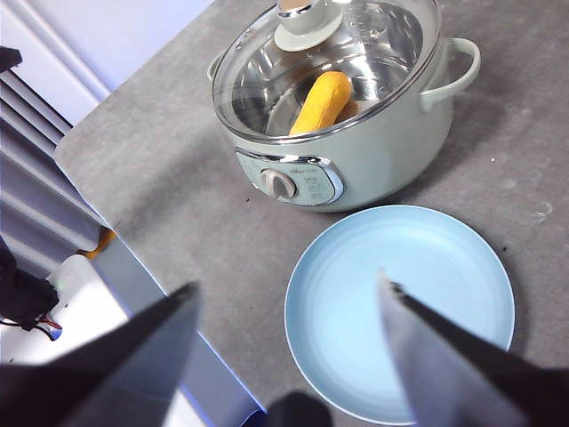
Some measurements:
**Question:** Which is the more distant of the yellow corn @ x=322, y=101 and the spot at pixel x=370, y=334?
**Answer:** the yellow corn @ x=322, y=101

**Question:** Is the plate @ x=347, y=302 more distant from the camera than 880 millimeters? Yes or no?
**Answer:** no

**Question:** Which sits in front relative to the camera, the spot at pixel x=462, y=83 or the spot at pixel x=145, y=210?
**Answer:** the spot at pixel x=462, y=83

**Question:** What's farther from the viewpoint: the spot at pixel x=539, y=32 or the spot at pixel x=395, y=286?
**Answer:** the spot at pixel x=539, y=32

**Question:** How much is the distance from the spot at pixel x=370, y=334 to the spot at pixel x=114, y=181?
**Answer:** 483 millimeters

**Question:** the depth at the spot at pixel x=114, y=181?
**Answer:** 648 millimeters

**Question:** depth of the spot at pixel x=119, y=104
**Answer:** 778 millimeters

**Question:** Q: distance between the yellow corn @ x=322, y=101 and the spot at pixel x=462, y=83?
**Answer:** 154 millimeters

